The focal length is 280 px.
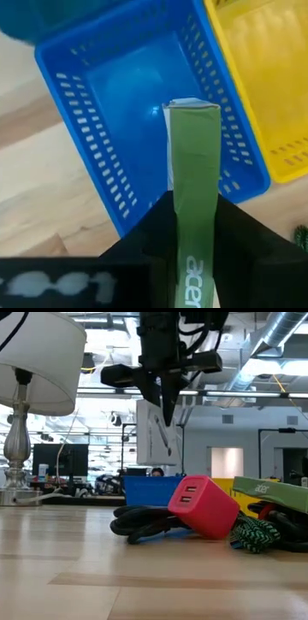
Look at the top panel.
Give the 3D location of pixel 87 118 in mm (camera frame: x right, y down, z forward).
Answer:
(-51, -27, 218)

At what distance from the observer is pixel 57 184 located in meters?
0.260

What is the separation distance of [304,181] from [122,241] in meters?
0.231

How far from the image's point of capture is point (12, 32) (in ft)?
0.591

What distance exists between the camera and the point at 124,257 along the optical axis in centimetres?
6.0

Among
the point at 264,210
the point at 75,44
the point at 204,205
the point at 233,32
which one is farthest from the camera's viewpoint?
the point at 264,210

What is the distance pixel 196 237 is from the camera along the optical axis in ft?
0.276

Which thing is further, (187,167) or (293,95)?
(293,95)

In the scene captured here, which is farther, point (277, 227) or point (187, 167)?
point (277, 227)

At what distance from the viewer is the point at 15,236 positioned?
10.60 inches

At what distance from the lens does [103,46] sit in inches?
8.32

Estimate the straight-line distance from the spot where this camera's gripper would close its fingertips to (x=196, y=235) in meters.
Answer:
0.025

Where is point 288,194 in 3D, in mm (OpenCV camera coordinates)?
(125, 38, 249)

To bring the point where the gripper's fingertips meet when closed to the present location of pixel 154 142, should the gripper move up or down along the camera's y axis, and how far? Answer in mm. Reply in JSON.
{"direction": "up", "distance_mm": 30}

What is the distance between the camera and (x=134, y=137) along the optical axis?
0.248 metres

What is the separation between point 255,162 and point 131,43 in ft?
0.440

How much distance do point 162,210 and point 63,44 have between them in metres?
0.152

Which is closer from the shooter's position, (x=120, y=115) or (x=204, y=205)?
(x=204, y=205)

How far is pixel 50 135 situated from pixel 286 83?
0.213 meters

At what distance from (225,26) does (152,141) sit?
11.6cm

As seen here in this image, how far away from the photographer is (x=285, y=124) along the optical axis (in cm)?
23.9

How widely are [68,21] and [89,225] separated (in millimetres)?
174

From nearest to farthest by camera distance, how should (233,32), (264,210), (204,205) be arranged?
(204,205) < (233,32) < (264,210)

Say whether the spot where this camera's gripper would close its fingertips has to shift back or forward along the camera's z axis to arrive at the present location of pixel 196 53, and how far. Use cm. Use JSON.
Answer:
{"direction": "forward", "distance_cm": 10.2}

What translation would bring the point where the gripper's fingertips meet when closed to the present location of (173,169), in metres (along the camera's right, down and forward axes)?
(-0.010, -0.015, -0.027)

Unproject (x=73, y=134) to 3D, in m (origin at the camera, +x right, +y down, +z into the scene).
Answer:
(-0.055, -0.013, 0.191)

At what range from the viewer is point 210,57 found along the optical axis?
190 millimetres
